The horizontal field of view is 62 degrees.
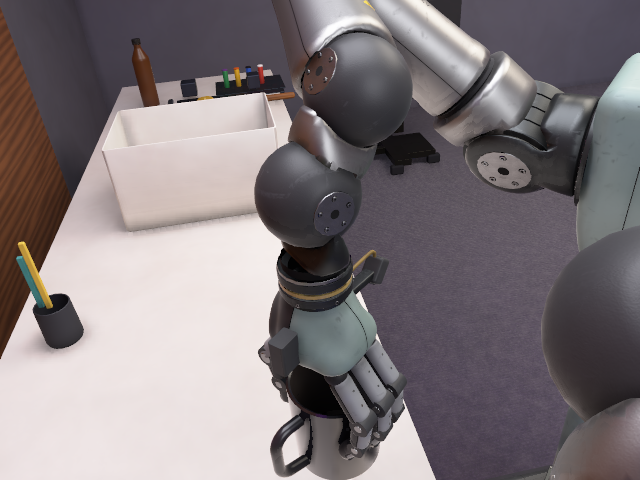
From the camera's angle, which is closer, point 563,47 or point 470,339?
point 470,339

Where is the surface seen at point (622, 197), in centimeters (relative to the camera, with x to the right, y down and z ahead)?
(31.6, -4.4, 55.3)

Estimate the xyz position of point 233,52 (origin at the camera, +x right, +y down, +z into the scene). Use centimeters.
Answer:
(-60.0, -130.0, 367.5)

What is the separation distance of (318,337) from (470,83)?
343 millimetres

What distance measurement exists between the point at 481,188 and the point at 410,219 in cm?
52.2

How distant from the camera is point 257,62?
3.74 metres

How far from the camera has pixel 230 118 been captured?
1.49 m

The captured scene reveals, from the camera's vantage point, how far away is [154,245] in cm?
125.6

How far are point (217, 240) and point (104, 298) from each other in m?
0.28

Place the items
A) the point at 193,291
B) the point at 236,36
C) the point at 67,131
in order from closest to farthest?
the point at 193,291
the point at 67,131
the point at 236,36

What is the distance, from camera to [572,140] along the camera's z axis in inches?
22.29

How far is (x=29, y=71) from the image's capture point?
2403 mm

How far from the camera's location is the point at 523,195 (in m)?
2.87

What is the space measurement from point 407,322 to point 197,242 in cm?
110.1

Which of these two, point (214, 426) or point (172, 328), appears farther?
point (172, 328)

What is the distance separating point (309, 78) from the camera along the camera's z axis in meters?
0.35

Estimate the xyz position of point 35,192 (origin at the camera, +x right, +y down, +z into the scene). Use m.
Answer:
(-0.912, -0.152, 1.700)

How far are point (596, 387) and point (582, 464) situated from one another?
2.2 centimetres

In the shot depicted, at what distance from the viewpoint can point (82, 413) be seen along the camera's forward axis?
0.85 meters

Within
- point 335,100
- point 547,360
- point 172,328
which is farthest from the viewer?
point 172,328

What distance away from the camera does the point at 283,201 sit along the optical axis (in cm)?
34.6

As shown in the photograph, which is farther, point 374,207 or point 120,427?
point 374,207

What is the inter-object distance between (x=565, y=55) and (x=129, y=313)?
4157mm
